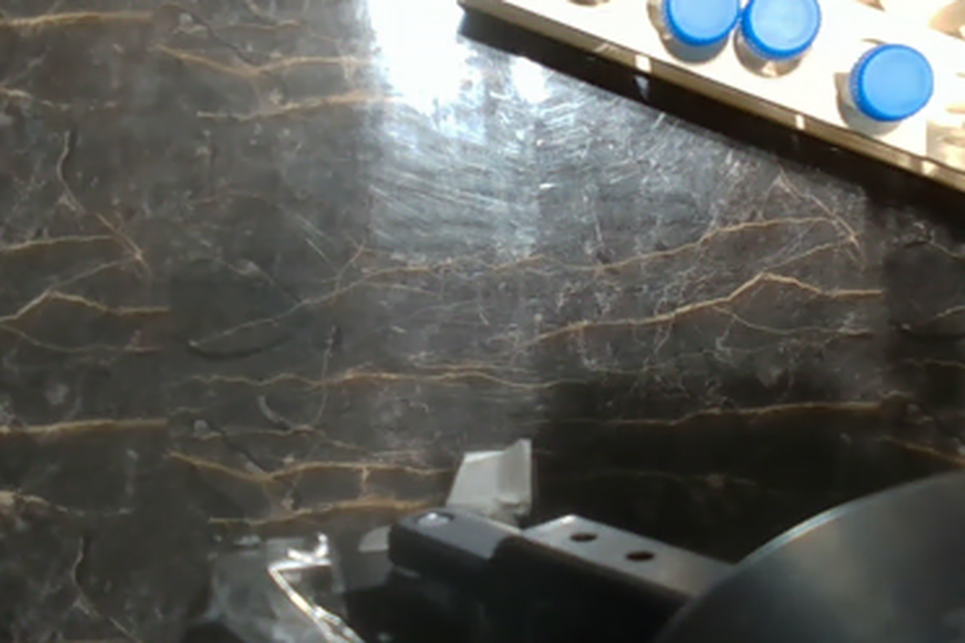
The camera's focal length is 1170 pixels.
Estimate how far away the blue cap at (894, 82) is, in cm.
31.0
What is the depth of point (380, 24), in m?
0.423
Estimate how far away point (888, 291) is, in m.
0.425
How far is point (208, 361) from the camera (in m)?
0.426
